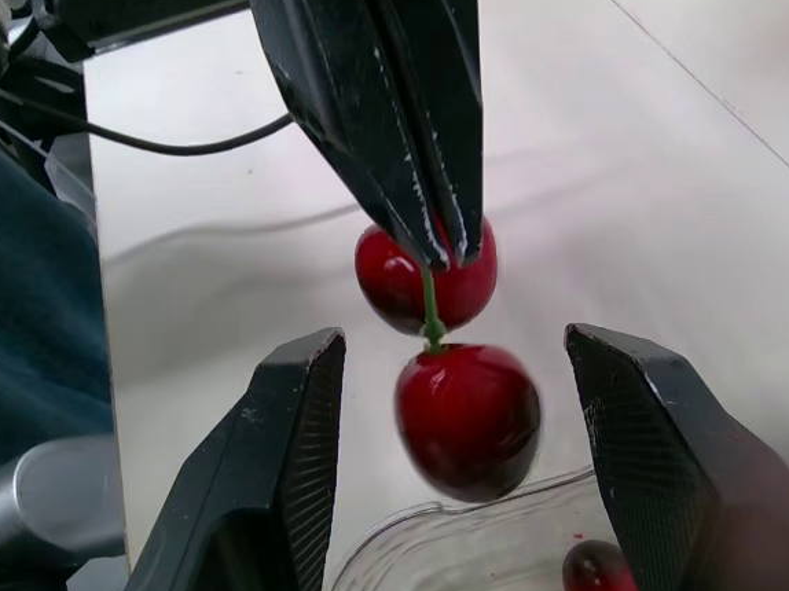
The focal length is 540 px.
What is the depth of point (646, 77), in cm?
34.5
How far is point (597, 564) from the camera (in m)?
0.193
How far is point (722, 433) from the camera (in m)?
0.064
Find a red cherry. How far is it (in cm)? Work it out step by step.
Pixel: (468, 399)
Edge pixels: (468, 345), (468, 500)
Apparent size = 500 - 345 = 155 px
Actual size ≈ 2.7 cm
Depth = focal length × actual size / apparent size = 540 × 2.7 / 155 = 9.4 cm
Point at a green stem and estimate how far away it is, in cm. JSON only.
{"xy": [433, 330], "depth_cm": 9.9}
